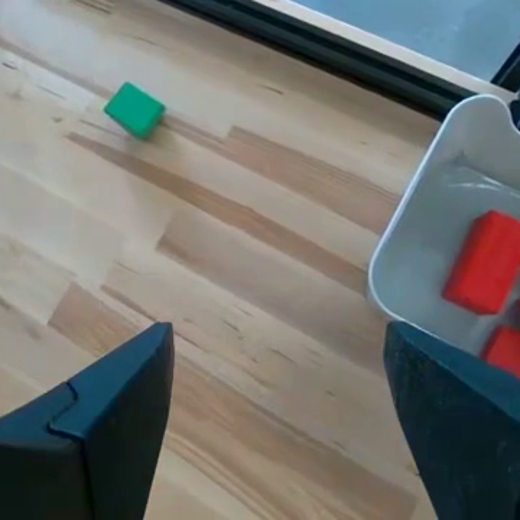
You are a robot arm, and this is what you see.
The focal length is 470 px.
Query: If the image were mirrored left to right before planning, on which side, left or right, would the green block at (x=133, y=109) appear?
Result: right
Query: Is a leftward sweep from the image centre the one that risks meeting the white bin at (x=486, y=171)?
Result: no
